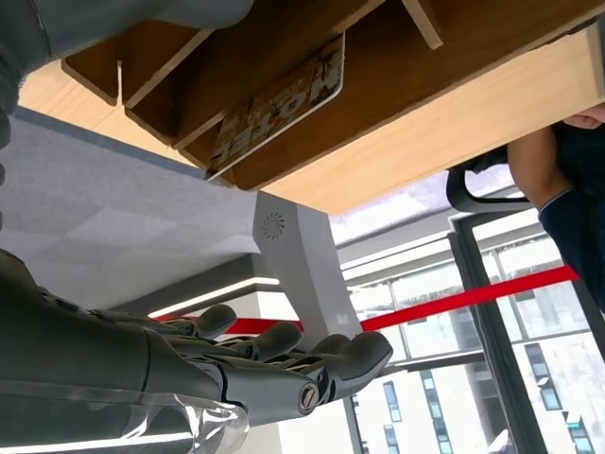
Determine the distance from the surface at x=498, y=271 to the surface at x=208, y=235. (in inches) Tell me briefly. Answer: The distance separating the surface at x=498, y=271 and the surface at x=208, y=235 is roughly 123.3 in.
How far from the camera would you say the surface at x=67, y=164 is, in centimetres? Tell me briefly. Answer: The estimated depth of the surface at x=67, y=164 from the camera is 179.7 cm.
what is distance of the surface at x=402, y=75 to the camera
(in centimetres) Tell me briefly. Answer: The surface at x=402, y=75 appears at a camera distance of 15.2 cm.
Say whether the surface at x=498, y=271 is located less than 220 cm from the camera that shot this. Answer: no
